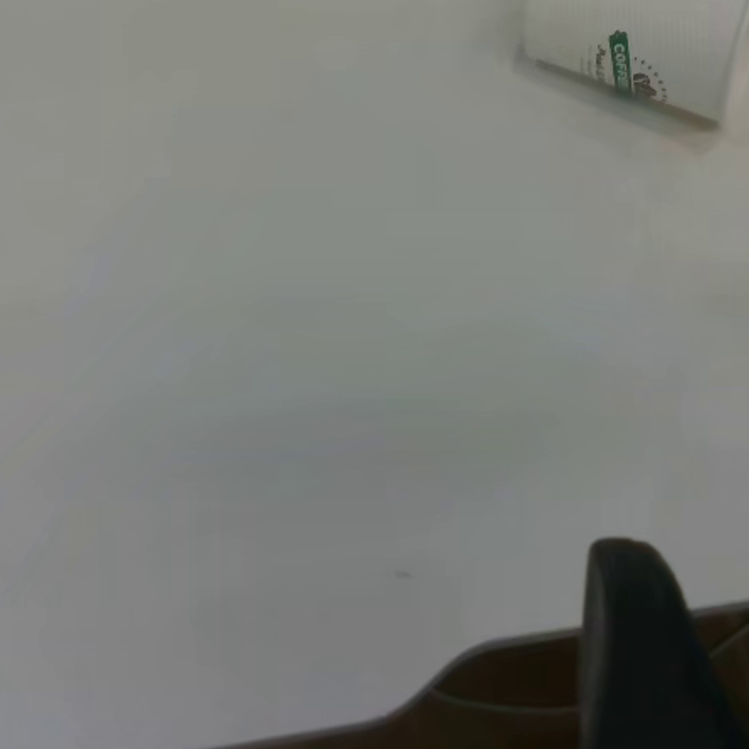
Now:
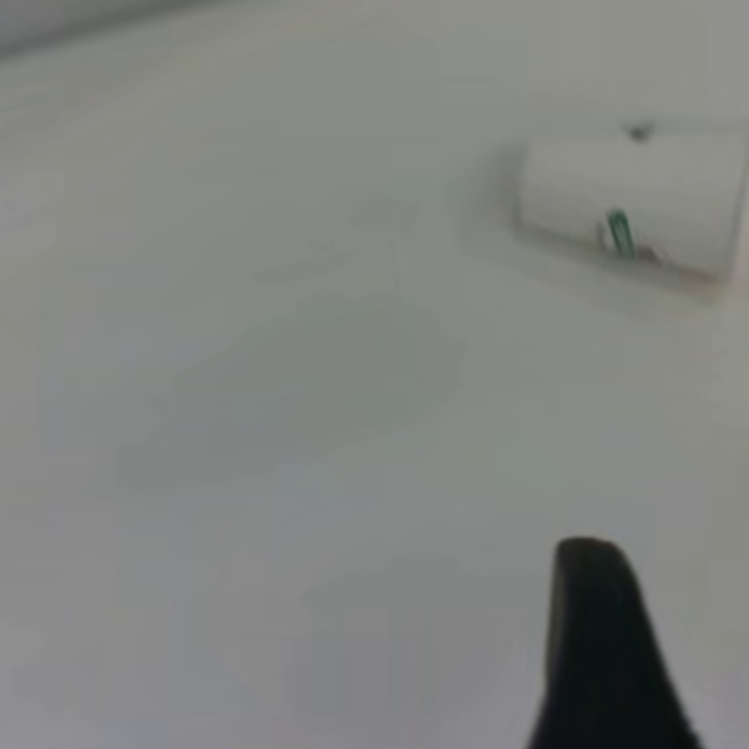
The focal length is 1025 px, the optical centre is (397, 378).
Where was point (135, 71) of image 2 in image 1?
out of view
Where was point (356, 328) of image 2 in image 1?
[350, 134]
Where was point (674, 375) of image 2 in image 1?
[655, 211]
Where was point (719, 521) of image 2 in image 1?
[680, 345]
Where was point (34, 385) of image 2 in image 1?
[23, 146]
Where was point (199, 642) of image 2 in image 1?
[150, 393]
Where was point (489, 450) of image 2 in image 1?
[464, 257]
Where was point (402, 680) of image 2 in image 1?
[346, 451]
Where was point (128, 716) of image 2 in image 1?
[69, 450]
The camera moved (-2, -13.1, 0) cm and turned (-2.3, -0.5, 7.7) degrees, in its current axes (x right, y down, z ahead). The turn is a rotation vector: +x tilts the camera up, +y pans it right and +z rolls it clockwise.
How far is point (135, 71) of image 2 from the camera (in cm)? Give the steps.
Match in image 1: out of view, so can't triangulate
Estimated depth ~ 67.2 cm
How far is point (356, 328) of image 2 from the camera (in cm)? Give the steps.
Match in image 1: (350, 134)
Lens distortion: small
Without the rotation = (350, 134) rotated by (2.3, 0.5, -7.7) degrees = (323, 98)
Parallax in y = 98 - 328 = -230 px
Pixels from centre = 98 - 378 = -280 px
Depth = (focal length * move down - pixels from centre * move ahead) / parallax = (1025 * (-13.1) - (-280) * 0) / (-230) = (-13427.5 - 0) / (-230) = -13427.5 / (-230) = 58.4 cm
